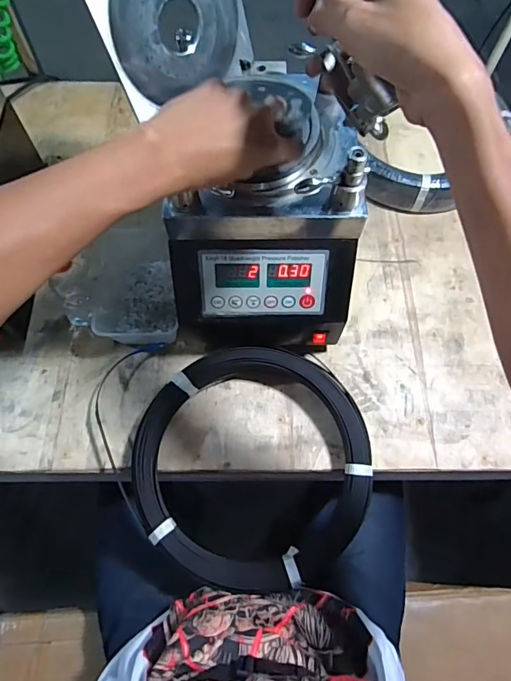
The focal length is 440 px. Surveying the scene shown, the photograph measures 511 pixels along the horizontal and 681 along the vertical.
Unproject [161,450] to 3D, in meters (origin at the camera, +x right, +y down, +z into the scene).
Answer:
(-0.128, 0.150, 0.606)

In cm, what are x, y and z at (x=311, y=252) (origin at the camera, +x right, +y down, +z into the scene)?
(6.6, -10.2, 51.7)

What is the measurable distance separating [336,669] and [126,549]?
319mm

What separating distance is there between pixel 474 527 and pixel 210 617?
101.0cm

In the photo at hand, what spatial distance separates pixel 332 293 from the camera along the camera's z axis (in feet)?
1.79

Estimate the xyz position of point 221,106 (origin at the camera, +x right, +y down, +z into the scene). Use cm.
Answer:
(-2.7, -18.8, 35.6)

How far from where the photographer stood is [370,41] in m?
0.27

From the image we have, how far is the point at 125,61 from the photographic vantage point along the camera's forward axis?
44.2cm

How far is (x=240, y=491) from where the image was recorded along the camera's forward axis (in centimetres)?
129.6

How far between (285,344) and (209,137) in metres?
0.36

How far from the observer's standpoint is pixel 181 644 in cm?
43.8

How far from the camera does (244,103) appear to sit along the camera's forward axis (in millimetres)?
364

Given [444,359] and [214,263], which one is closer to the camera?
[214,263]

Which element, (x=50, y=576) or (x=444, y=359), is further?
(x=50, y=576)

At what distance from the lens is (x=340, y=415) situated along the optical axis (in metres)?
0.59

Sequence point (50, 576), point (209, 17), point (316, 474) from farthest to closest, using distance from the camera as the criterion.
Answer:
1. point (50, 576)
2. point (316, 474)
3. point (209, 17)

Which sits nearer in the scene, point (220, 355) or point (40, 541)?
point (220, 355)

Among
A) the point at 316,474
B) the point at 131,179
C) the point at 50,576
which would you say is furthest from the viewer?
the point at 50,576

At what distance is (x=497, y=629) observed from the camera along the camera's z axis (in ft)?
2.03

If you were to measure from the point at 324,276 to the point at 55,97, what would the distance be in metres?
0.70

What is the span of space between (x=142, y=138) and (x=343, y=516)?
0.48 m

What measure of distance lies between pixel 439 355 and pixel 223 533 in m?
0.90

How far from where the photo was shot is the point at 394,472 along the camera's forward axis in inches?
23.84
